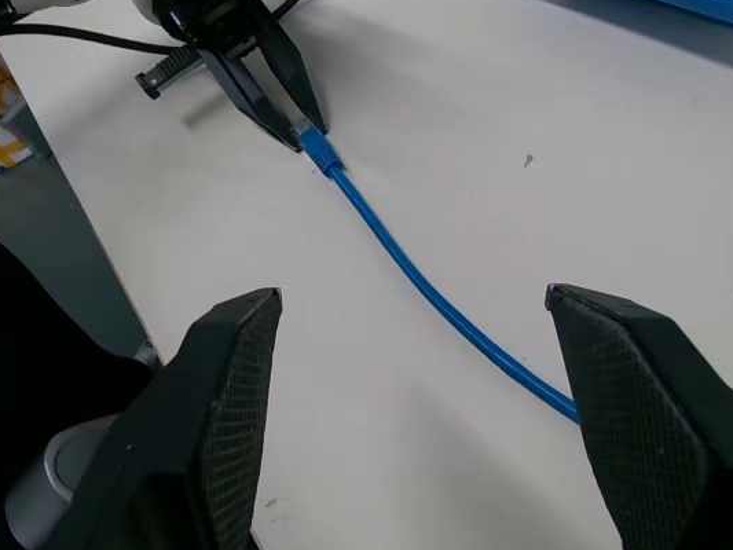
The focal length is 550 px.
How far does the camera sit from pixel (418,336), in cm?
About 20.0 cm.
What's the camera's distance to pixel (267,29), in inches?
It's roughly 10.8 in from the lens.
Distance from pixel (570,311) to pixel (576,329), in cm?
~0.4 cm
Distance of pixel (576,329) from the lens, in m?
About 0.093 m.
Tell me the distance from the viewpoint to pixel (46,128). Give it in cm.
It's about 36.9 cm away.
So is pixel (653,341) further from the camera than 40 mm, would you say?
Yes.
